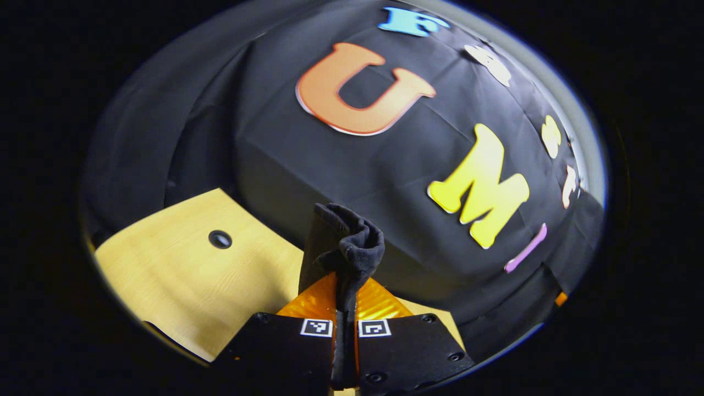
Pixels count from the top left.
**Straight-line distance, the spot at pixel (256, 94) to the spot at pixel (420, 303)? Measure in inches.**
40.4 in

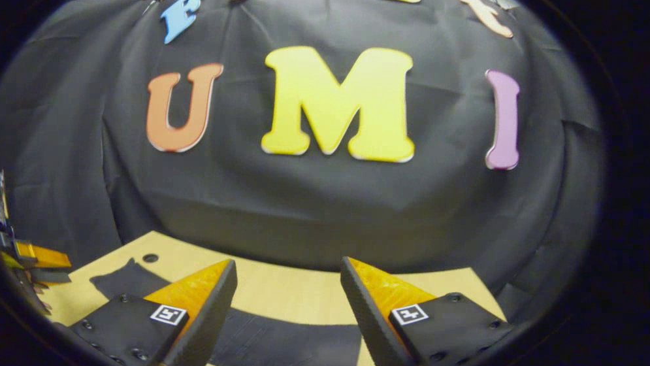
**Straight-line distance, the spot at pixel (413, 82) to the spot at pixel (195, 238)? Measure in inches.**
31.7 in

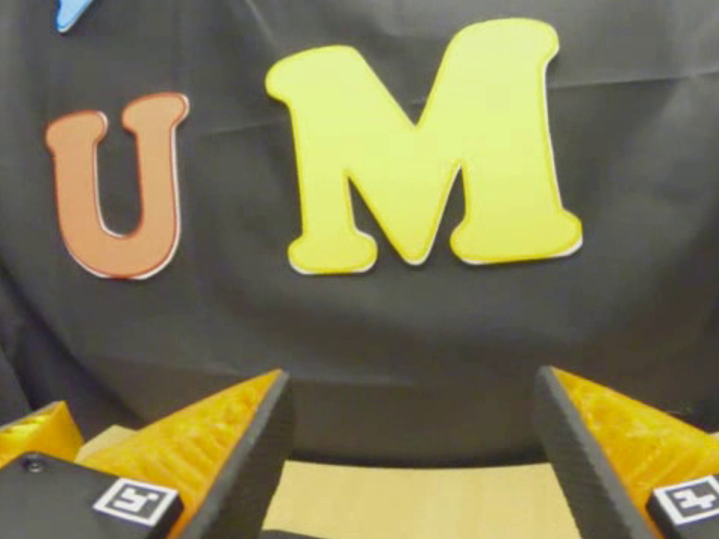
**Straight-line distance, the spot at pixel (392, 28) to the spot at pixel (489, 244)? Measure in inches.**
12.6 in

